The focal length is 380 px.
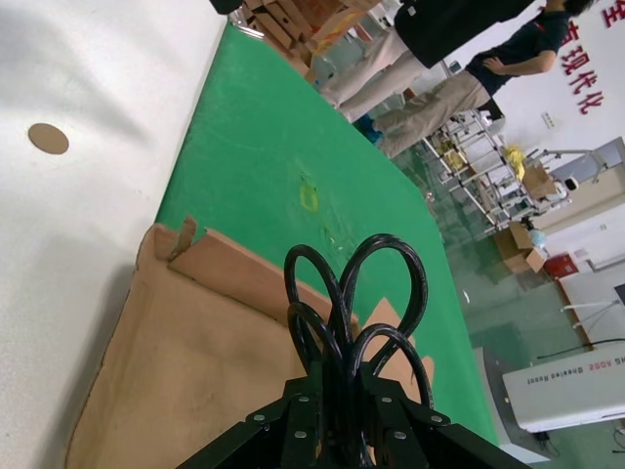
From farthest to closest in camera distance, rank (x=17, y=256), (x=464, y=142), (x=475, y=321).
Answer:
1. (x=464, y=142)
2. (x=475, y=321)
3. (x=17, y=256)

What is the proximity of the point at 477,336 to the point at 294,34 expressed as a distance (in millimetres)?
2572

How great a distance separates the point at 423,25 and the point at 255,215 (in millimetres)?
1969

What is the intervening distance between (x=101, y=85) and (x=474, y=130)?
4.347 m

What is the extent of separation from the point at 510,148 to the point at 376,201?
410.8 centimetres

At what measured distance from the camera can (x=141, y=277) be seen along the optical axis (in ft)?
0.782

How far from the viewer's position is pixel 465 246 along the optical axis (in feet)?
12.858

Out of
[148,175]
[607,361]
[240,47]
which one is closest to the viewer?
[148,175]

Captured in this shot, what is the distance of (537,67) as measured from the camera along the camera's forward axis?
83.99 inches

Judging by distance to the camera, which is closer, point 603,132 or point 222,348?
point 222,348

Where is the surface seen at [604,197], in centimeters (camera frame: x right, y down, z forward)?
(423.3, -56.9, 553.3)

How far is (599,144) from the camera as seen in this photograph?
5.077m

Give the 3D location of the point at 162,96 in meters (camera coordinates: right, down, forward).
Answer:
(-0.157, -0.145, 0.392)

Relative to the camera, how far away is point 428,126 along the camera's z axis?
2.610 m

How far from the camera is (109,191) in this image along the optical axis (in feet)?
0.965

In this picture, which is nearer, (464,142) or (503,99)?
(464,142)

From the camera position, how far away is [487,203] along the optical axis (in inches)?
190.90

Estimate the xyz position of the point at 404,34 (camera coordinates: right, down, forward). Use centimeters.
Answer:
(47.9, -107.3, 201.7)

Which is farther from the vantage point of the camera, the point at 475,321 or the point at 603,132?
the point at 603,132

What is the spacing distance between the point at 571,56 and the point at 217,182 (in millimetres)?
5546

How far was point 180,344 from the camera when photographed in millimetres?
269

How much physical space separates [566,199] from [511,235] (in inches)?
32.61

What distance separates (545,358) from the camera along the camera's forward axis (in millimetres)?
4115
